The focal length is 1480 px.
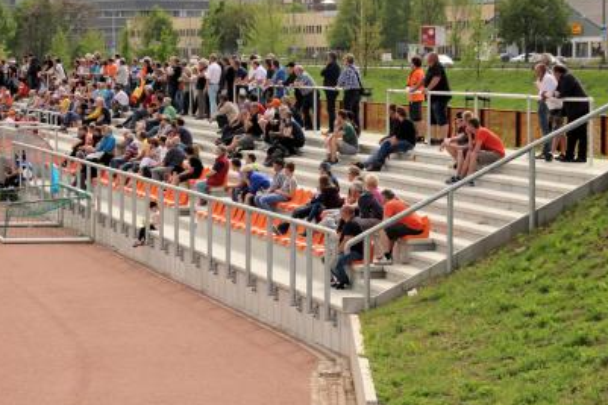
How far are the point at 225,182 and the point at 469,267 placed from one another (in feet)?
28.0

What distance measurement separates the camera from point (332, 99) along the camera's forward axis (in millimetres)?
31662

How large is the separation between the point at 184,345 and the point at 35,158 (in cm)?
1537

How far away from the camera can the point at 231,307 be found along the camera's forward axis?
72.8 ft

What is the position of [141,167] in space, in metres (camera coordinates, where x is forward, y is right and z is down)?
(29.27, -3.21, -0.69)

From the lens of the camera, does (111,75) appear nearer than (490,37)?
Yes

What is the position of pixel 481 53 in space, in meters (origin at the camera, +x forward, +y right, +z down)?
(75.23, 8.96, -7.51)

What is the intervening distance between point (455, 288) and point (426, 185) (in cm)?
587

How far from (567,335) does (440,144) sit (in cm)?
1192

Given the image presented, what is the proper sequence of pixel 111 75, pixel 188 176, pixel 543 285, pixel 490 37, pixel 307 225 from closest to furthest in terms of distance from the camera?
1. pixel 543 285
2. pixel 307 225
3. pixel 188 176
4. pixel 111 75
5. pixel 490 37

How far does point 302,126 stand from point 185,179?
5803 mm

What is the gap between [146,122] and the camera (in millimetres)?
34488

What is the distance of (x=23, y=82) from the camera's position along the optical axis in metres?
53.0

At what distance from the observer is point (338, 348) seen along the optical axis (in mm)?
18627

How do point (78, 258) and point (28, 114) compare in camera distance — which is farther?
point (28, 114)

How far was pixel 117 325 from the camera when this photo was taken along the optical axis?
68.0 ft

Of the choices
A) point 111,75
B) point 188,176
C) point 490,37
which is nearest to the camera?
point 188,176

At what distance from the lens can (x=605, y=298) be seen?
15.3 meters

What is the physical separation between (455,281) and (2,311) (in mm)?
7068

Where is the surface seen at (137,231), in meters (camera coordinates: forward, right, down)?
(26.91, -3.03, 0.52)

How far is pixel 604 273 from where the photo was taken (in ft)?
53.2

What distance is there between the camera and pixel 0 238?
29402 millimetres

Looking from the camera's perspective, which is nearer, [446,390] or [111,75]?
[446,390]
